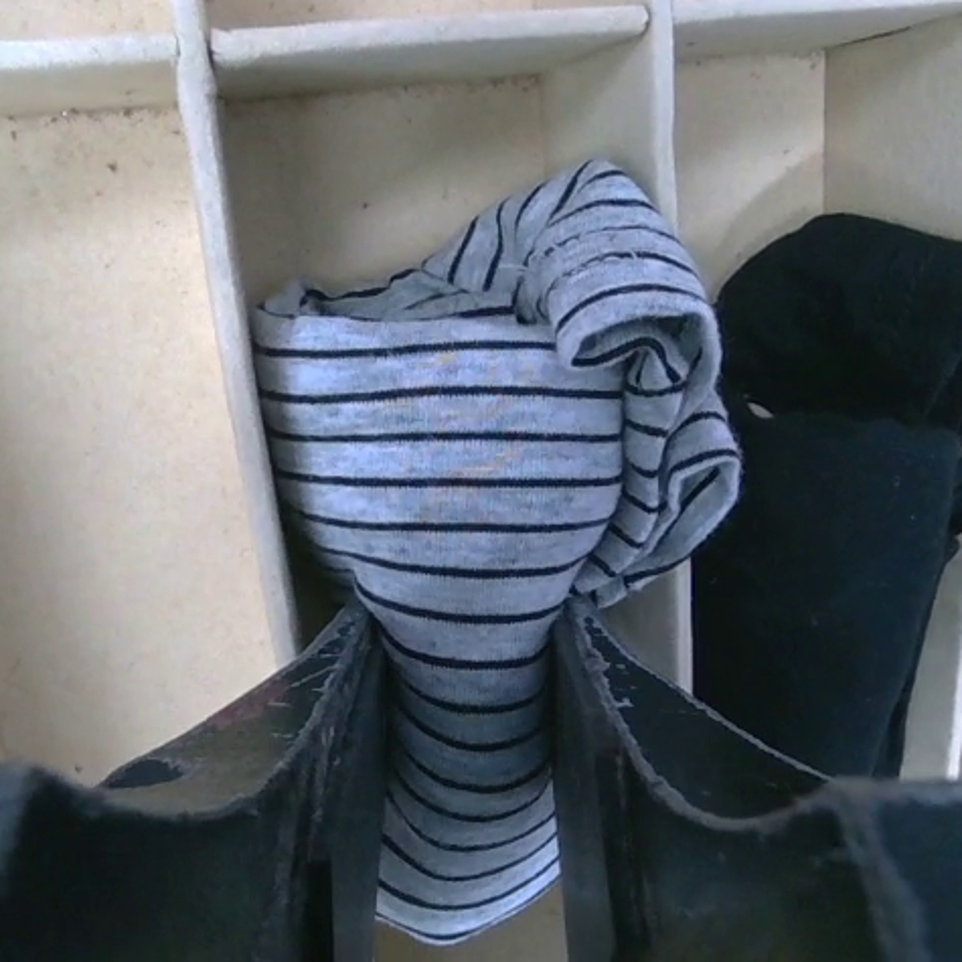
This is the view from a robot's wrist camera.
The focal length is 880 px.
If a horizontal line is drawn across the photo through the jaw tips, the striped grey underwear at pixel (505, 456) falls above it.
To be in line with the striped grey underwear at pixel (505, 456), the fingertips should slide 0.5 centimetres to the right.
